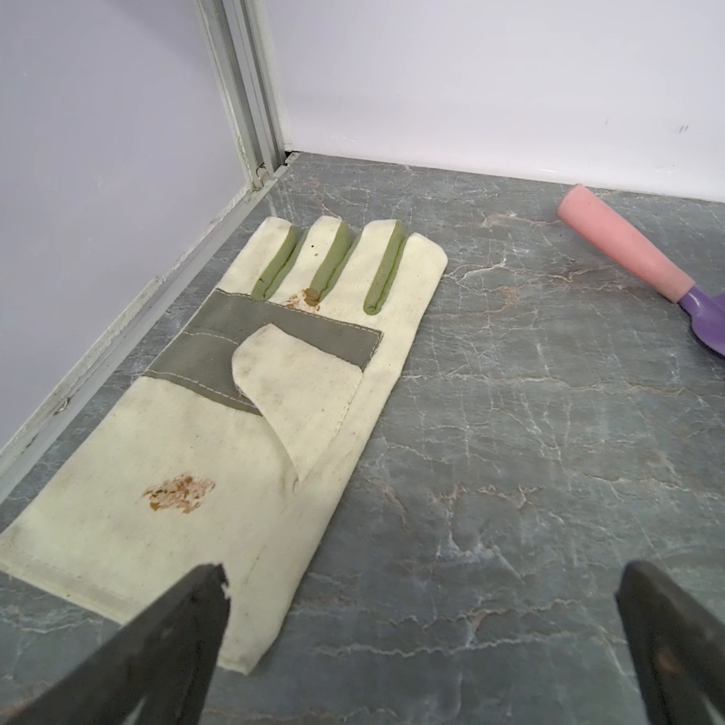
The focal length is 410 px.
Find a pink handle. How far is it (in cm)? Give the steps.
Position in the image: (584, 212)
Opposite edges: (565, 197), (685, 294)
Size in pixels = sqrt((685 - 565)^2 + (294 - 197)^2) = 154 px
Actual size: about 9.9 cm
Distance = focal length * actual size / size in pixels = 410 * 9.9 / 154 = 26.4 cm
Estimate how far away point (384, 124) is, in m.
0.415
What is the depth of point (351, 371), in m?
0.226
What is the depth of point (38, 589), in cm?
16.5
